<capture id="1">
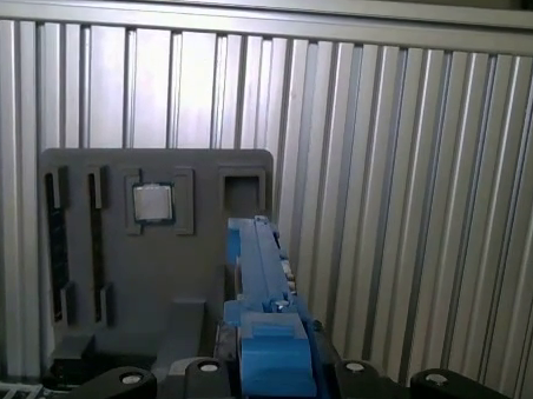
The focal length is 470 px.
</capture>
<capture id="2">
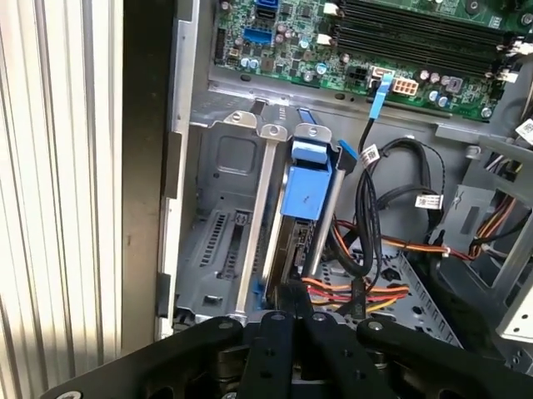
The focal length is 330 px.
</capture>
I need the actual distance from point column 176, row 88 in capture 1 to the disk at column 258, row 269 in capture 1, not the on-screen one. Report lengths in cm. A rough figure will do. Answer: 26
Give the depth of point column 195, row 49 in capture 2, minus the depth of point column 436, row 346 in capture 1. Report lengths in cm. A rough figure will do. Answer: -33
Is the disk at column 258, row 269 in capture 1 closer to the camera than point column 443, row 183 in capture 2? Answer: yes
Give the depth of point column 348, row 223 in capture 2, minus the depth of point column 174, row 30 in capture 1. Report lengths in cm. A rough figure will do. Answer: -7
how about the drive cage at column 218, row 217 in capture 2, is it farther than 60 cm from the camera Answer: no
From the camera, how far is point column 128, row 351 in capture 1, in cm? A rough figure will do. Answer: 43
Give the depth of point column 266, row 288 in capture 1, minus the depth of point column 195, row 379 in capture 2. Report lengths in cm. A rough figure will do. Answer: 6
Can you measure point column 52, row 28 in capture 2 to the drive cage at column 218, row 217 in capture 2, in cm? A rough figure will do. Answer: 22
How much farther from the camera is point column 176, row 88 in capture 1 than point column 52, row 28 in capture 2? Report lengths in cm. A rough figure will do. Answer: 11
